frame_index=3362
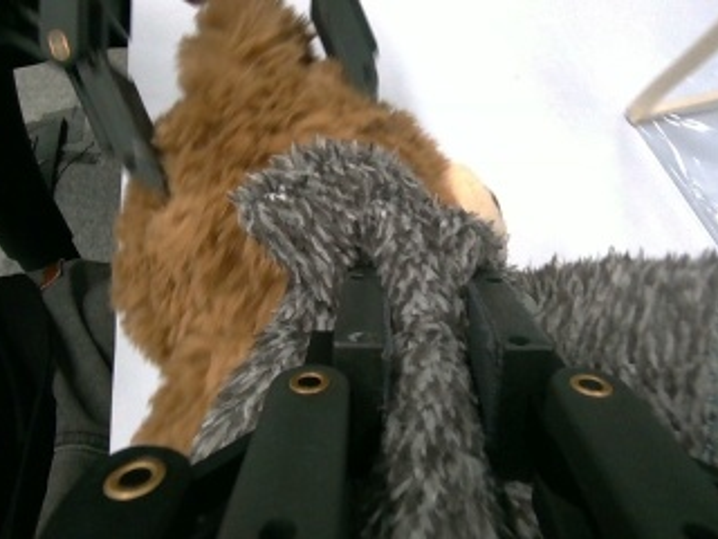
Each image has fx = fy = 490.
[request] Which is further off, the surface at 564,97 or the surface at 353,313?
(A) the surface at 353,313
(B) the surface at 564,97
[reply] B
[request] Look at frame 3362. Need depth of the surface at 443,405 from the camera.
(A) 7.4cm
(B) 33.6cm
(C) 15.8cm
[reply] A
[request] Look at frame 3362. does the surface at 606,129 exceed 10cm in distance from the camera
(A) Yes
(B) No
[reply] A
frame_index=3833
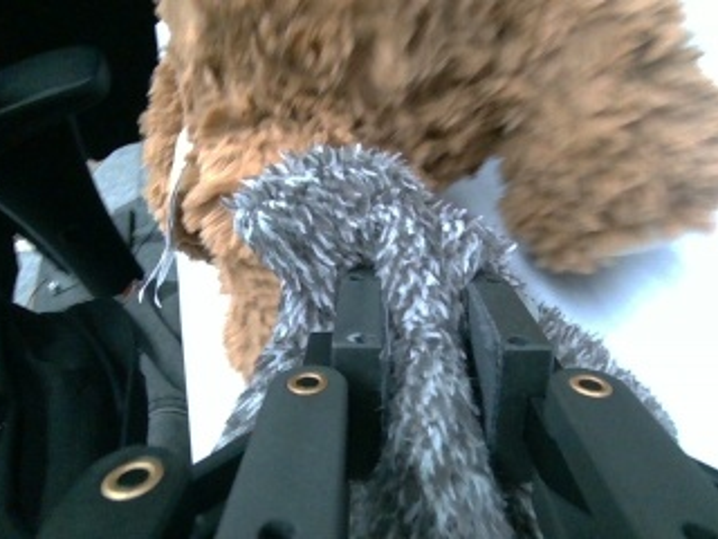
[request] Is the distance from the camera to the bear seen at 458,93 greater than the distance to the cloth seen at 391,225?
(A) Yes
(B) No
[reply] A
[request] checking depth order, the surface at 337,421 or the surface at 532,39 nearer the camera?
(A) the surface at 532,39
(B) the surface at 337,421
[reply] B
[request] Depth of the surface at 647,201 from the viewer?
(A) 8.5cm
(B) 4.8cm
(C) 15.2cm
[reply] C
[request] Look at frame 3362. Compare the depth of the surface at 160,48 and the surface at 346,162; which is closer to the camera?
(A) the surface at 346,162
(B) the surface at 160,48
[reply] A
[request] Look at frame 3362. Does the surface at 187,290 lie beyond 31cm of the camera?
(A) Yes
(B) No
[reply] B
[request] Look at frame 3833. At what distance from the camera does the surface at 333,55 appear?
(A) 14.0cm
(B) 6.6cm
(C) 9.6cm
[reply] A
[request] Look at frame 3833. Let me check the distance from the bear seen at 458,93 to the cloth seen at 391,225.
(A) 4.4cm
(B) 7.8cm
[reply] B
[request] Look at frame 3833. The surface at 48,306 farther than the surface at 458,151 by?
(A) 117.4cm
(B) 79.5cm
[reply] A
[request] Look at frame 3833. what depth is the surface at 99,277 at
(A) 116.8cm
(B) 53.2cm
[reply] B
